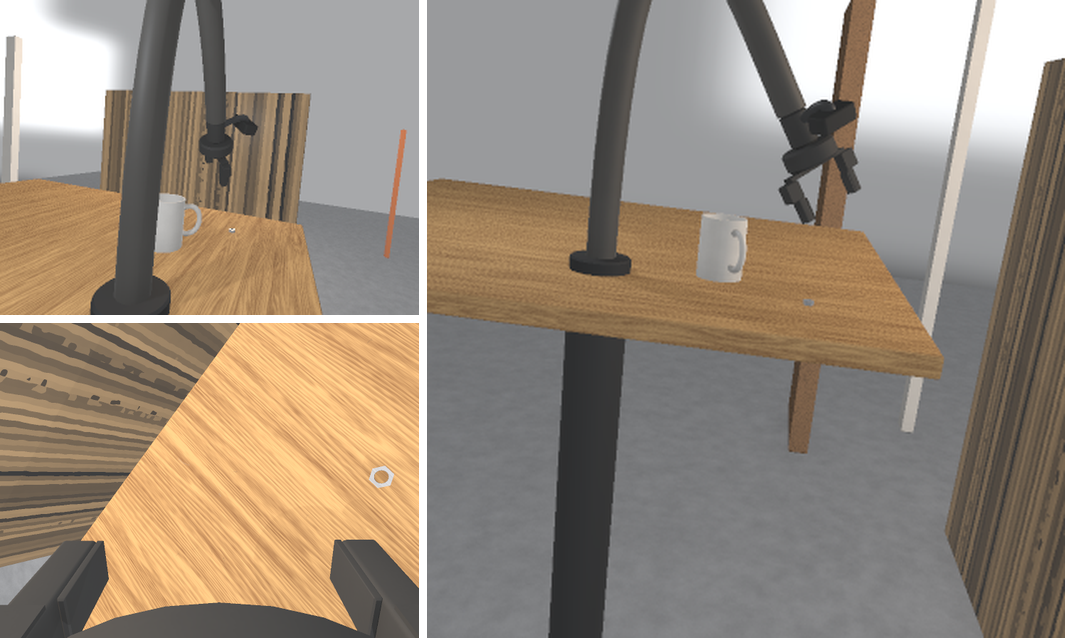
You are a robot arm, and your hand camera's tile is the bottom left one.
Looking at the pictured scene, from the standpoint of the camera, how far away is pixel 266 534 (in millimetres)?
250

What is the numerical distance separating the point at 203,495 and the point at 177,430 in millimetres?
62

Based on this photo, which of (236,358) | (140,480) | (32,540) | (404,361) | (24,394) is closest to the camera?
(404,361)

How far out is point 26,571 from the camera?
1.69m

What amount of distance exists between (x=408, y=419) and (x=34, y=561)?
1820mm

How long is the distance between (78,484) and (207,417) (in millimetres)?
713

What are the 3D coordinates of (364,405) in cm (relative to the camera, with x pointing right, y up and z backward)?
(10.4, 5.0, -21.6)

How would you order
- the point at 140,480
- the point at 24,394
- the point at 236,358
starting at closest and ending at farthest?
the point at 236,358
the point at 140,480
the point at 24,394

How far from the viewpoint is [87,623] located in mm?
344

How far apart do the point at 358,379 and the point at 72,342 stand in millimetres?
523

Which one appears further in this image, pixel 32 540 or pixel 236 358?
pixel 32 540

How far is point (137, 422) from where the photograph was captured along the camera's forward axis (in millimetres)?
860

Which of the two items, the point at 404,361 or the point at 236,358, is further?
the point at 236,358

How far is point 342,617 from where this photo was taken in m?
0.23

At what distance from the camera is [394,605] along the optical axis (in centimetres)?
8.3

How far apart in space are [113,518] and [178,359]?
56.8 cm

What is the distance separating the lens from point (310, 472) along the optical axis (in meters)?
0.23

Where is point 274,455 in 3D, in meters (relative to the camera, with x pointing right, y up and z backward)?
(0.049, 0.019, -0.246)

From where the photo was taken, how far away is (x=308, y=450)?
234 millimetres

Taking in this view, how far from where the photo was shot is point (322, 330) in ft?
0.75

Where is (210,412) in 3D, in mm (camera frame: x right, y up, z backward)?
(1, 56, -271)

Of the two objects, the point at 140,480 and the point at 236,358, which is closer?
the point at 236,358

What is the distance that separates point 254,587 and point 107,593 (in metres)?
0.16
